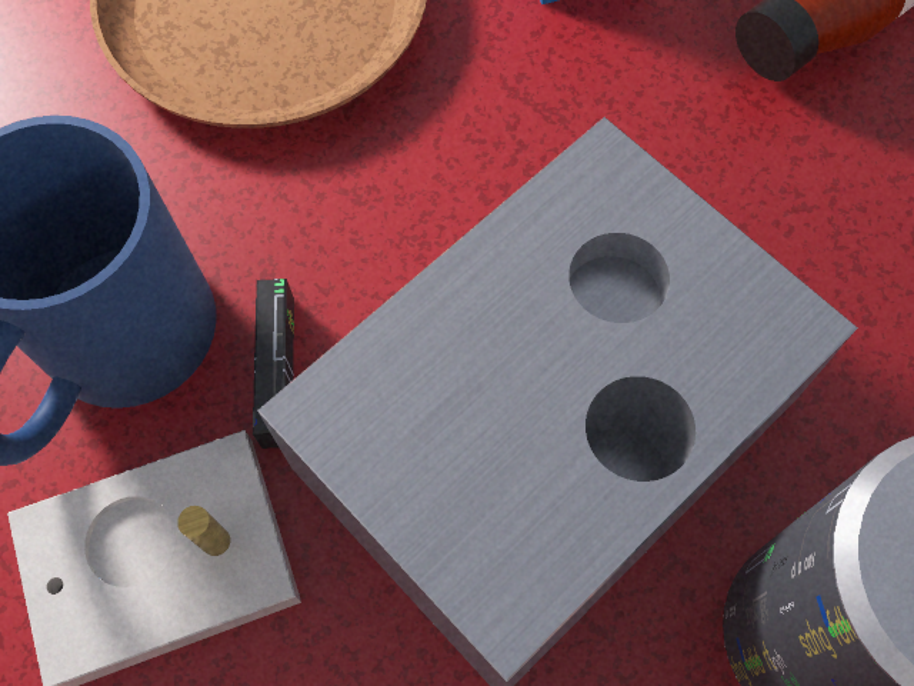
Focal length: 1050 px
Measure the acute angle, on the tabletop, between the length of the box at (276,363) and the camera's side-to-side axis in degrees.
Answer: 87
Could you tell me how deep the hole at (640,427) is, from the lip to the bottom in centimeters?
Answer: 5
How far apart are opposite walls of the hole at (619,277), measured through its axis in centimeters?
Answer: 3
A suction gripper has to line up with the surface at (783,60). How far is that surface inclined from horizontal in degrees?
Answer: 90
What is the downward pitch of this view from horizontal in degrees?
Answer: 68
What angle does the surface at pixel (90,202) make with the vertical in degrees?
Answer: 0
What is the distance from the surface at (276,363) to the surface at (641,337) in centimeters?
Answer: 13
